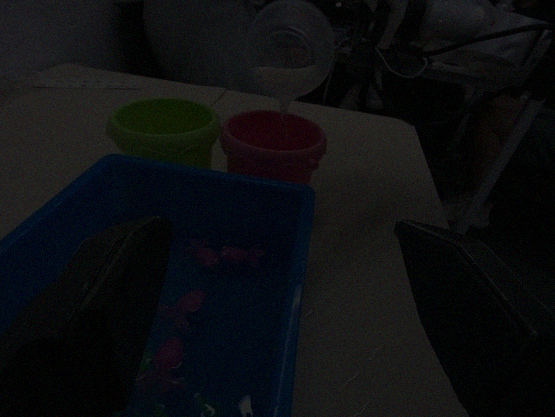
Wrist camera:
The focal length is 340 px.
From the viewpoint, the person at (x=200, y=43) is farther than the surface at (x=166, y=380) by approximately 68.5cm.
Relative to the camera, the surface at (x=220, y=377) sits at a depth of 20.9cm.
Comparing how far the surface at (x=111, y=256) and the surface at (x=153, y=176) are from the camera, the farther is the surface at (x=153, y=176).
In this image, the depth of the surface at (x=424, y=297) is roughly 8.5cm.
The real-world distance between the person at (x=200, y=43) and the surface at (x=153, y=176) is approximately 71.9cm.
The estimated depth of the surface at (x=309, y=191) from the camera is 28.4cm.
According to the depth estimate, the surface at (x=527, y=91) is 32.9cm from the camera.
